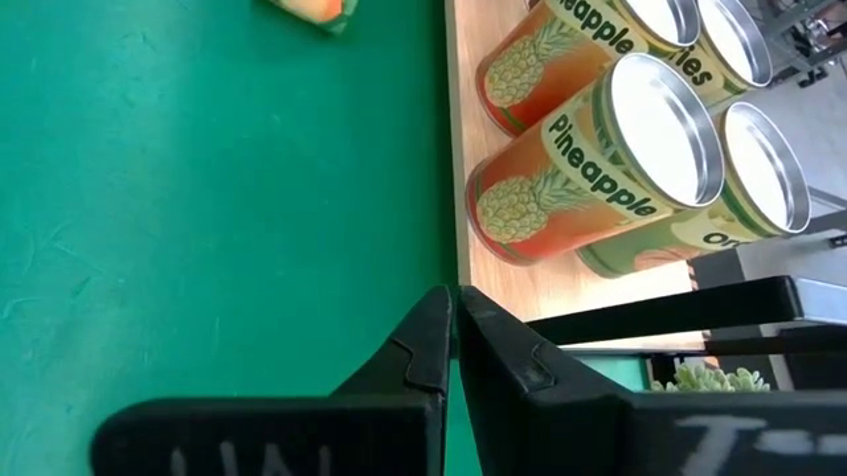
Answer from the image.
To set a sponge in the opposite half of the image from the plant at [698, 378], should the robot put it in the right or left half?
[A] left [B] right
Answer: A
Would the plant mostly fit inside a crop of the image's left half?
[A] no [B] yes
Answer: A
